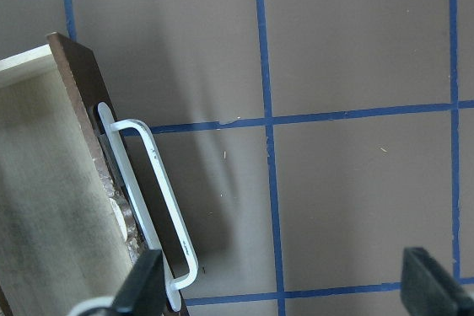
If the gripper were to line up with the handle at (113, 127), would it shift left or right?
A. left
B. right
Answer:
A.
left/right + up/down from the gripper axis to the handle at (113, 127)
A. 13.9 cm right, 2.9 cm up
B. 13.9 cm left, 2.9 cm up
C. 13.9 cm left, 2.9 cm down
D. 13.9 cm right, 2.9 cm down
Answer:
B.
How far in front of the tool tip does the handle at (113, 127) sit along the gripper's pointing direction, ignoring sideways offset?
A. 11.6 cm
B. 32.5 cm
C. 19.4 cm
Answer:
C.
